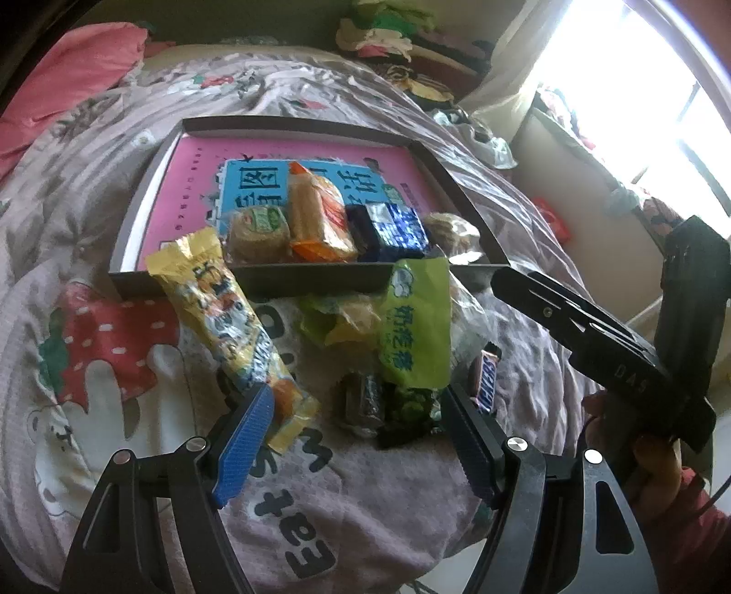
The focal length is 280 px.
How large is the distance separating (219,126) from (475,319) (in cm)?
31.7

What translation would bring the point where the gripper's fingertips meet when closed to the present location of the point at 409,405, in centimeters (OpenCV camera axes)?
(2.8, 1.8, 2.2)

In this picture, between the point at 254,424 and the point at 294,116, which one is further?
the point at 294,116

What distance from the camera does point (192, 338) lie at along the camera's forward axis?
136 millimetres

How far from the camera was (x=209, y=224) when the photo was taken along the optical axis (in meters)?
0.183

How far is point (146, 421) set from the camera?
10.6 centimetres

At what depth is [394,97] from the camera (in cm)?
56.5

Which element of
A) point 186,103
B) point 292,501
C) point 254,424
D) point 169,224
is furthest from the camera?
point 186,103

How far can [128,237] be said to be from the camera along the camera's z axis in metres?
0.132

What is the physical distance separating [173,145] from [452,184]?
0.305 m

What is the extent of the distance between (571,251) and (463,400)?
5.310ft

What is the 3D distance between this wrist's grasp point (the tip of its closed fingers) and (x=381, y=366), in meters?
0.036

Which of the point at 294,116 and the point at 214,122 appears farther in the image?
the point at 294,116

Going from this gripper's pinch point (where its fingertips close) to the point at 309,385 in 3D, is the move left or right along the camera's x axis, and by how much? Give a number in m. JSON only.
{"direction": "left", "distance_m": 0.028}

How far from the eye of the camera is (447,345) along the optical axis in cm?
15.3

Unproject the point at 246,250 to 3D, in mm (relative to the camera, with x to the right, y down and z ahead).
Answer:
(-69, -38, 159)

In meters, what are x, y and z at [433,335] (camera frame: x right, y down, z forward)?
(0.041, 0.013, 0.154)

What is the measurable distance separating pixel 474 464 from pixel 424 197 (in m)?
0.279

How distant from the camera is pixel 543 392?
202mm

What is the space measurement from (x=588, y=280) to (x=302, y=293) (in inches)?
62.79

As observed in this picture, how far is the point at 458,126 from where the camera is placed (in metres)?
1.158

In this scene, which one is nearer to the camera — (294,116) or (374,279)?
(374,279)

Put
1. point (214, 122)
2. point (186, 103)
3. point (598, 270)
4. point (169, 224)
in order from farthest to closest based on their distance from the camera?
point (598, 270) → point (186, 103) → point (214, 122) → point (169, 224)

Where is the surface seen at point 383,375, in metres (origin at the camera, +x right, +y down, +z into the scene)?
(0.014, 0.037, 0.162)

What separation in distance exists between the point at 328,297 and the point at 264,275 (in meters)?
0.043

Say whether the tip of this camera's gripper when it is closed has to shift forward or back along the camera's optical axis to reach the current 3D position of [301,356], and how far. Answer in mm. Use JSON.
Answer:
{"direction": "forward", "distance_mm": 29}

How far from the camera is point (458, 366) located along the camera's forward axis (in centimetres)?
17.2
